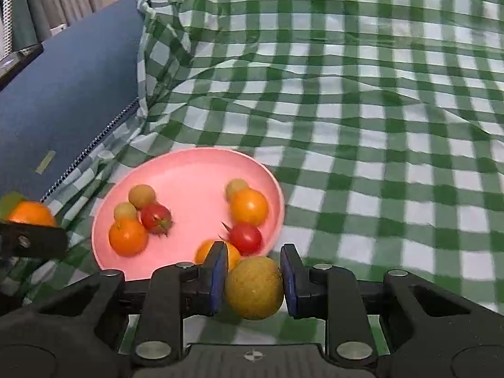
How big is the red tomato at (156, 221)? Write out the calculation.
Physical span ≈ 3.2 cm
Edges: (156, 202), (156, 234)
Span in the image = 234 - 202 = 32 px
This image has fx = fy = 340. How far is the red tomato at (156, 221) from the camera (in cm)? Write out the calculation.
Depth = focal length * physical span / span in the image = 340 * 3.2 / 32 = 34.0 cm
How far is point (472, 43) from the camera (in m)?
0.495
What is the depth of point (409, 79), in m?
0.487
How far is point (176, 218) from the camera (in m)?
0.350
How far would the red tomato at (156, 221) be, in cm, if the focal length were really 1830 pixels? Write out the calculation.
Depth = focal length * physical span / span in the image = 1830 * 3.2 / 32 = 183.0 cm
